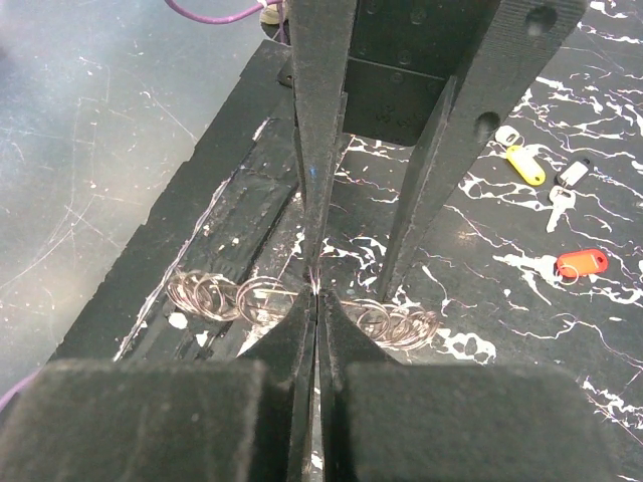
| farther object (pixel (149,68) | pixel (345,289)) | pixel (149,68) |
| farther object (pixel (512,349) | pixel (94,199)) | pixel (94,199) |
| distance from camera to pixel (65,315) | 362 millimeters |
